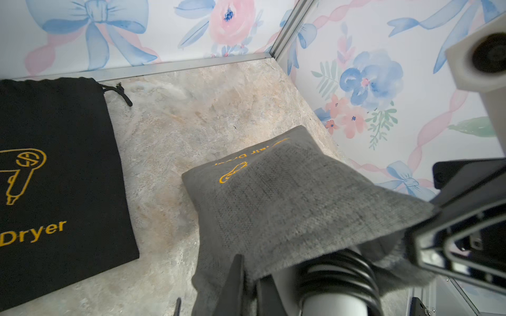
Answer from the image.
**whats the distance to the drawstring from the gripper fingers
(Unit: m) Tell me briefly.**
From the fingertips, the distance to the drawstring comes to 0.329 m.

